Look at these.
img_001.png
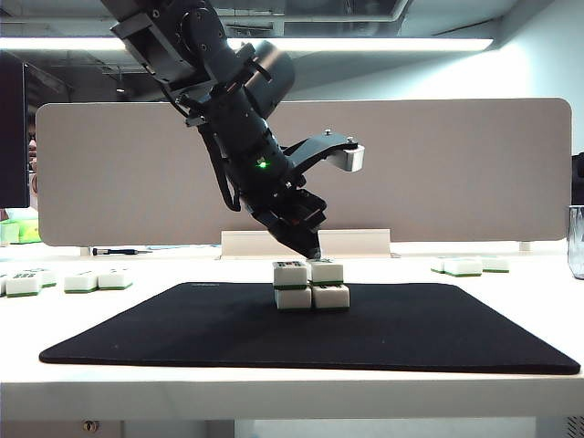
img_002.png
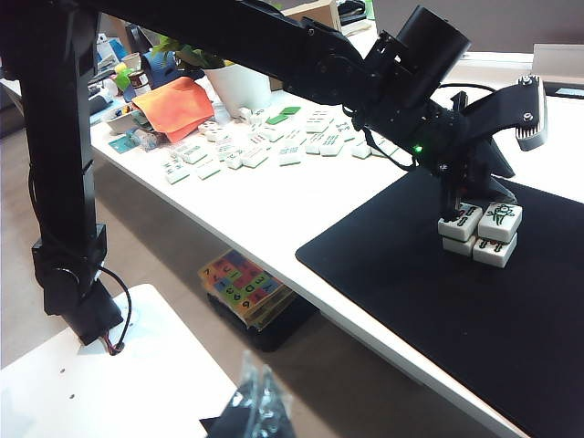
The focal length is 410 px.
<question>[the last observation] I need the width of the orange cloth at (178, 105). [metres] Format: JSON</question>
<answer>{"answer_m": 0.159}</answer>
